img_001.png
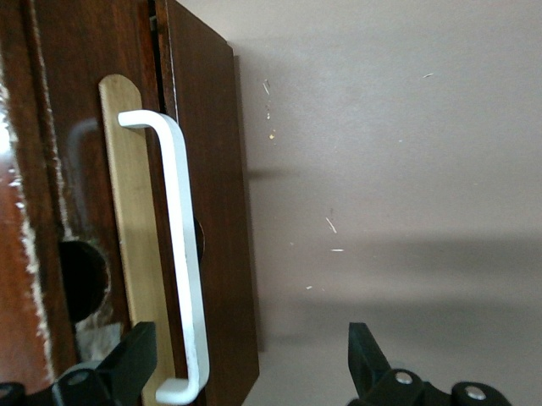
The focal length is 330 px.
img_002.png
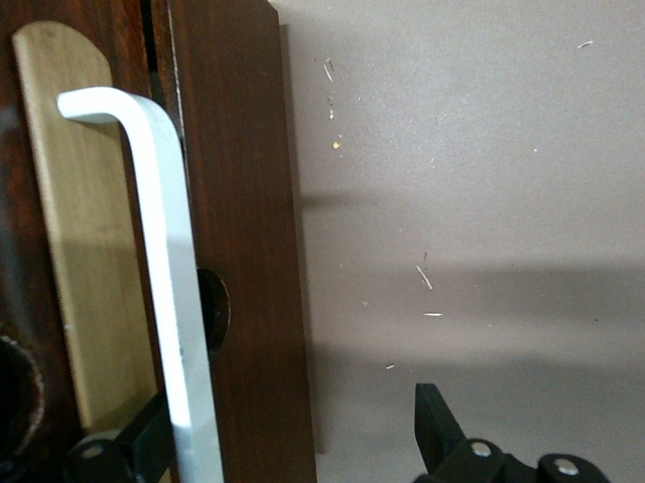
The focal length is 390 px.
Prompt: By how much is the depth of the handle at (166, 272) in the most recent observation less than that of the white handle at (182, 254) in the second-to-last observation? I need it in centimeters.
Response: 5.8

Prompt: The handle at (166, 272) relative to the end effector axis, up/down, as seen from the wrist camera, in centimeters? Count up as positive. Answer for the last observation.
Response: +5.9

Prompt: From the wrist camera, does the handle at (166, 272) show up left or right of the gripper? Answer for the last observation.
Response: left

